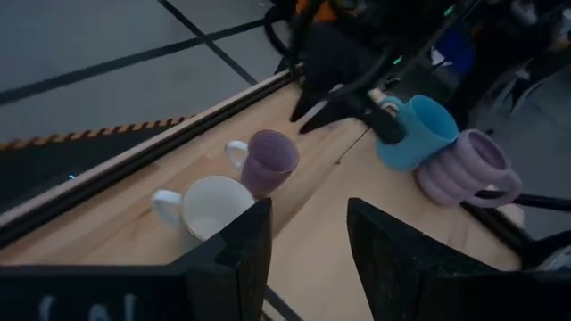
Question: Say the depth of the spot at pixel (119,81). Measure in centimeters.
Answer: 164.6 centimeters.

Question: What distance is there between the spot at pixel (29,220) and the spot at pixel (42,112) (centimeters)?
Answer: Somewhere around 134.6 centimeters.

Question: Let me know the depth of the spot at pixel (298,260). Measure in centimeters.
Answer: The depth is 32.4 centimeters.

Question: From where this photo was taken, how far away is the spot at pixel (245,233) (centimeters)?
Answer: It's roughly 7.5 centimeters from the lens.

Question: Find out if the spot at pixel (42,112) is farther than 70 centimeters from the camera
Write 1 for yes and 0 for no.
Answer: 1

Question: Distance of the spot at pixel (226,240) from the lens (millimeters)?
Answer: The spot at pixel (226,240) sits about 71 millimeters away.

